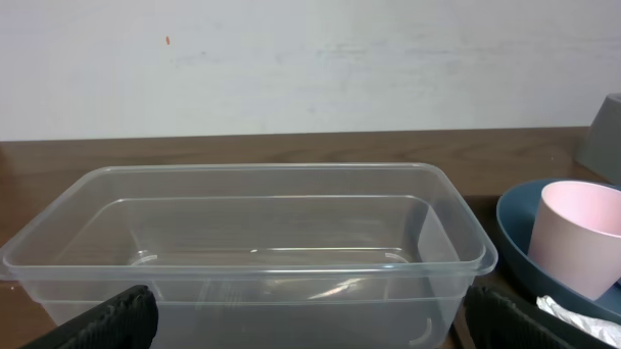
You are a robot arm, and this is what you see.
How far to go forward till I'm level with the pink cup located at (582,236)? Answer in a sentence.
Looking down the gripper's axis, the fingertips are behind the pink cup located at (582,236) by 0.127 metres.
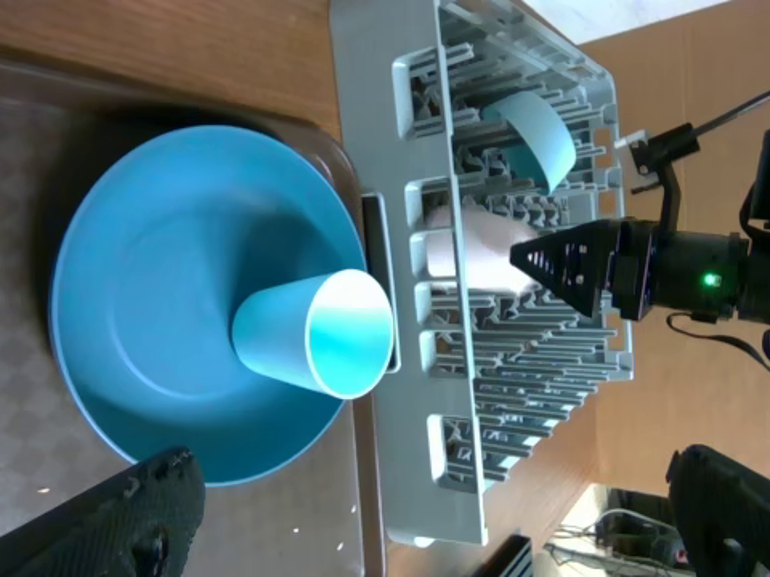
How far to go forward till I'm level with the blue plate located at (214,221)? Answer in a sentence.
Looking down the gripper's axis, the fingertips are behind the blue plate located at (214,221) by 0.246 metres.
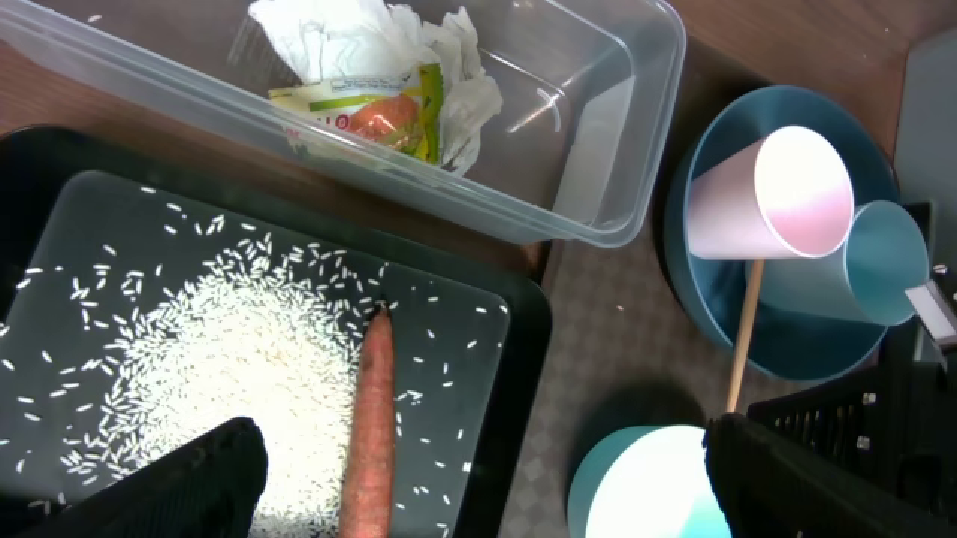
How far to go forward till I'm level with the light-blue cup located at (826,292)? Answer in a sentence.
Looking down the gripper's axis, the fingertips are behind the light-blue cup located at (826,292) by 0.191 metres.
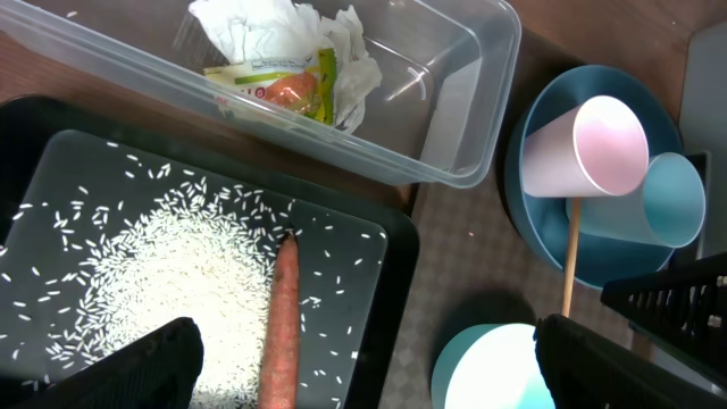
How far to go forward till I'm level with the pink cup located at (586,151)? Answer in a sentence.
Looking down the gripper's axis, the fingertips are behind the pink cup located at (586,151) by 0.205 metres.
